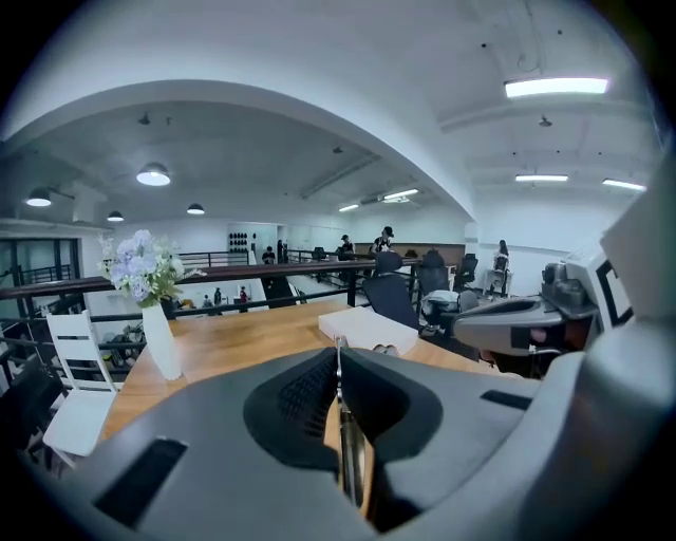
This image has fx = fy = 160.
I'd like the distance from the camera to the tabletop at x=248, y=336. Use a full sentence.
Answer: The tabletop at x=248, y=336 lies at roughly 0.55 meters from the camera.
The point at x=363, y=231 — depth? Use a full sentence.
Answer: In this image, the depth of the point at x=363, y=231 is roughly 6.46 meters.
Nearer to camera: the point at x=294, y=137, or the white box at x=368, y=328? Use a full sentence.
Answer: Of the point at x=294, y=137 and the white box at x=368, y=328, nearest the camera position is the white box at x=368, y=328.
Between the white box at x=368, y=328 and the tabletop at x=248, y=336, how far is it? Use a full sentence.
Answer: The segment joining the tabletop at x=248, y=336 and the white box at x=368, y=328 has a length of 0.46 meters.
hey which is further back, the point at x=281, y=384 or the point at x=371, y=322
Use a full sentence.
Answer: Comparing the point at x=281, y=384 with the point at x=371, y=322, the object at greater depth is the point at x=371, y=322.
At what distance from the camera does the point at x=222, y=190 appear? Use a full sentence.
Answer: In camera coordinates, the point at x=222, y=190 has a depth of 4.53 meters.
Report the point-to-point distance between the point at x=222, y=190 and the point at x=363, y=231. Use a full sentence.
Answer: The vector from the point at x=222, y=190 to the point at x=363, y=231 has a length of 5.59 meters.
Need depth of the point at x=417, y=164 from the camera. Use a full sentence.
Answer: The z-distance from the camera to the point at x=417, y=164 is 1.63 meters.
